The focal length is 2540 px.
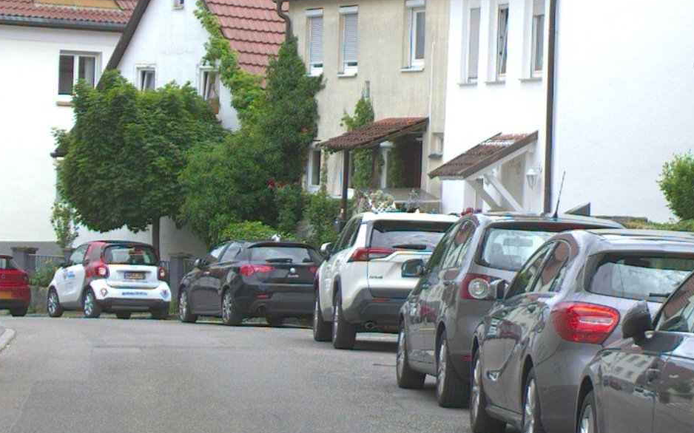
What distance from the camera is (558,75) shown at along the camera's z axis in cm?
4174

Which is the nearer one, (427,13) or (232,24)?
(427,13)

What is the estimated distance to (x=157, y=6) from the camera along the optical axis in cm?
6775

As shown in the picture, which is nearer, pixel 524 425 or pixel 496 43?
pixel 524 425

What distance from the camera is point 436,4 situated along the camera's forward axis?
47167 millimetres

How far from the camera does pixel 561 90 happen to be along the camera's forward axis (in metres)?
41.1

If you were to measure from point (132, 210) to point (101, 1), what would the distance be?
13.0 m

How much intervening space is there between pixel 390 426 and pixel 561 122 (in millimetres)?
23858

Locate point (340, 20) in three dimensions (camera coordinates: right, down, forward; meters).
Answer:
(-0.13, -3.95, 51.38)

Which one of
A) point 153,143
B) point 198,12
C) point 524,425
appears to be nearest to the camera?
point 524,425

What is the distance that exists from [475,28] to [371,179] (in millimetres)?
5517

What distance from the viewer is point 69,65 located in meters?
65.5

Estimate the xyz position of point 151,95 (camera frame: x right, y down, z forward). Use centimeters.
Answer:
(-419, -258, 5432)

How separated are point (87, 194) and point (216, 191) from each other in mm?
5012

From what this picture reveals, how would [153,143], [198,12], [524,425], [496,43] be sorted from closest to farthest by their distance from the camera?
1. [524,425]
2. [496,43]
3. [153,143]
4. [198,12]

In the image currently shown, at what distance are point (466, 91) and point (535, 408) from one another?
31.3 m

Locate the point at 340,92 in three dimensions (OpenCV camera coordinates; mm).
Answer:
(-122, -2489, 51160)

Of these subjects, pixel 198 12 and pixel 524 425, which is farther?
pixel 198 12

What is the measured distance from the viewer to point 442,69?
4690 centimetres

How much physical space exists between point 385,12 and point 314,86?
3488mm

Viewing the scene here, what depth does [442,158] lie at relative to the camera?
1853 inches

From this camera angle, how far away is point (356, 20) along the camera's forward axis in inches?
1986

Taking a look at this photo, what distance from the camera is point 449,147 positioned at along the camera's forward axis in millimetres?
46506
